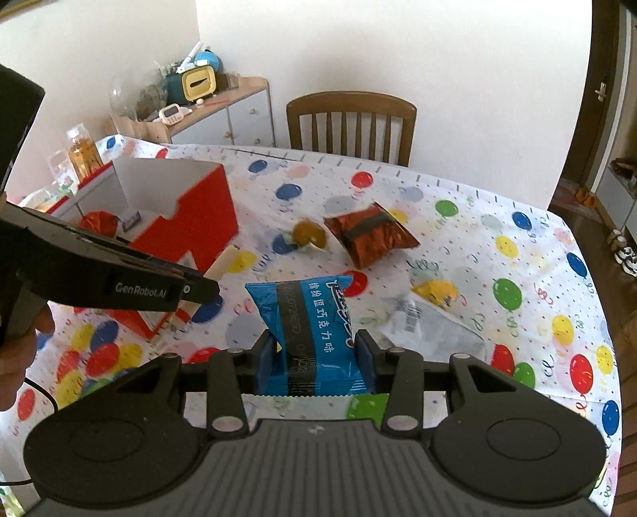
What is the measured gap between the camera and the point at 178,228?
0.961ft

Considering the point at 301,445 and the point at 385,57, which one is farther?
the point at 385,57

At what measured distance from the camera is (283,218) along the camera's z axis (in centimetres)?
42.0

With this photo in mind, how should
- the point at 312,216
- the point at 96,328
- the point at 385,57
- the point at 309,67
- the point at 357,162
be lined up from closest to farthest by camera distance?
the point at 96,328
the point at 312,216
the point at 357,162
the point at 385,57
the point at 309,67

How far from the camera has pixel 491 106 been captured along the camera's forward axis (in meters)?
0.810

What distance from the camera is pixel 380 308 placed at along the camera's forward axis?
0.303 meters

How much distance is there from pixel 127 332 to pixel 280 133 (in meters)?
1.141

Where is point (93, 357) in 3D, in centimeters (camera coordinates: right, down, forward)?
(-25.6, 10.6, 26.2)

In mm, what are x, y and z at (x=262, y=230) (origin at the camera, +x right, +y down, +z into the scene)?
(-72, -48, 402)

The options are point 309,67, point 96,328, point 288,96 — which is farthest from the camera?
point 288,96

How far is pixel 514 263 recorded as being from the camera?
1.105 ft

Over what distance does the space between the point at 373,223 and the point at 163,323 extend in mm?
260

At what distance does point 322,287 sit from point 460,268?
0.266 m

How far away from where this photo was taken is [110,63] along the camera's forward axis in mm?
653

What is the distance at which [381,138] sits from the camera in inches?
38.06

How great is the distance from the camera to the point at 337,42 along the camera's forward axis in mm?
862

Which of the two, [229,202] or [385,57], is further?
[385,57]

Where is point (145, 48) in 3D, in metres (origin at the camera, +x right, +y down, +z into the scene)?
(-0.636, -0.814, 0.753)

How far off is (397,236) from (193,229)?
23.5 cm

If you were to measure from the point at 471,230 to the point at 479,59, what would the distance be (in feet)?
2.617

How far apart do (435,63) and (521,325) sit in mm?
944

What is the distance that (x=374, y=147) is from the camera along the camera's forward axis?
3.253 feet

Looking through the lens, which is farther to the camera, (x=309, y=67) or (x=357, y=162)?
(x=309, y=67)
